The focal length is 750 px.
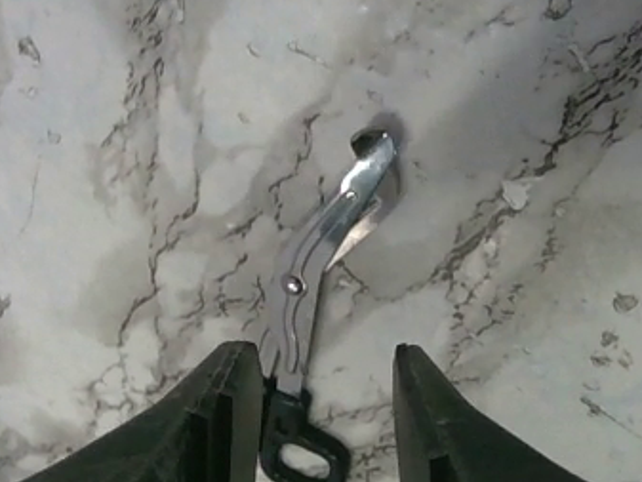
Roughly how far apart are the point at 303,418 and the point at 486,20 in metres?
0.137

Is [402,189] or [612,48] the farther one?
[402,189]

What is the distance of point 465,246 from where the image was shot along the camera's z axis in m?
0.183

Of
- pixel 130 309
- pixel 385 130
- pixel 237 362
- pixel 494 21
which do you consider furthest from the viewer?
pixel 130 309

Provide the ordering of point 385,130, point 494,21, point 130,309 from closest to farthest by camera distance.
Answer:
point 494,21
point 385,130
point 130,309

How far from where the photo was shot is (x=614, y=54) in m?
0.146

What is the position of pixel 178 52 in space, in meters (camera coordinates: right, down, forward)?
(-0.035, -0.046, 0.186)

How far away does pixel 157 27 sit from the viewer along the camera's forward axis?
18.5 centimetres

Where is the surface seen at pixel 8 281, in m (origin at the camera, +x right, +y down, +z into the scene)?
(-0.109, 0.014, 0.263)

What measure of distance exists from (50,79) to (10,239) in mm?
68

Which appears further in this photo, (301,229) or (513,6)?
(301,229)

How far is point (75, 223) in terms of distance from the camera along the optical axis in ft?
0.766

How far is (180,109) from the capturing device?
0.195 m

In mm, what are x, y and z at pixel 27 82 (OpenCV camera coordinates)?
(-81, -44, 211)

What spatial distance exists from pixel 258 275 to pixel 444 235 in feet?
0.193

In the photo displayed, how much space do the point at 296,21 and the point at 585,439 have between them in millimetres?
133

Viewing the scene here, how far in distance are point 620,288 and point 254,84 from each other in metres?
0.100

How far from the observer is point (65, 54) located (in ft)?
0.656

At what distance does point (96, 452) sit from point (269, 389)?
5.67 inches

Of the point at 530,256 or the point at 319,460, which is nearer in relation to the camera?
the point at 530,256

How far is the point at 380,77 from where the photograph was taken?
0.552 feet

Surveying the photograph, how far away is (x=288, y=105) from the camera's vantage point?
0.595 ft

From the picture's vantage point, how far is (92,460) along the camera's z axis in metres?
0.089
